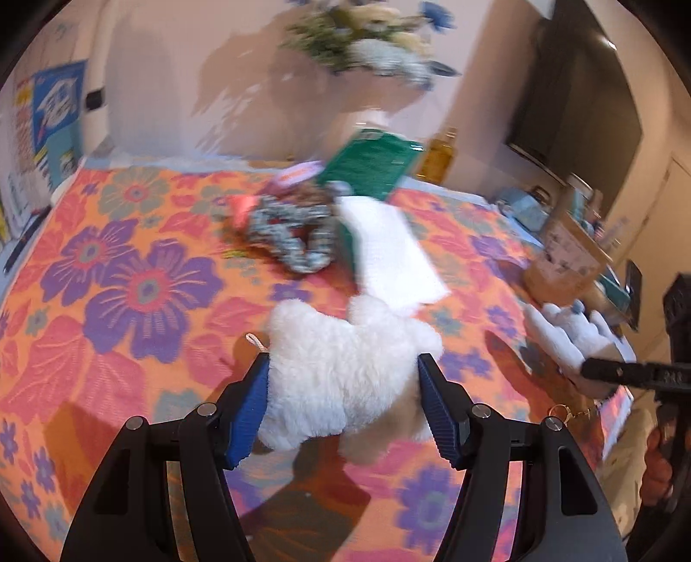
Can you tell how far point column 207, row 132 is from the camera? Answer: Estimated at 13.1 inches.
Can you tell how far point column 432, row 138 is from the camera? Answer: Estimated at 18.0 inches.
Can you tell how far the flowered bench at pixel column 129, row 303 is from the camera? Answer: Estimated at 5.6 inches.
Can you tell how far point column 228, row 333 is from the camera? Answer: Estimated at 6.1 inches.
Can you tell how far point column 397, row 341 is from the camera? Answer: Estimated at 4.5 inches.
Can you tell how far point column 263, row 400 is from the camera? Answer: Estimated at 3.7 inches.
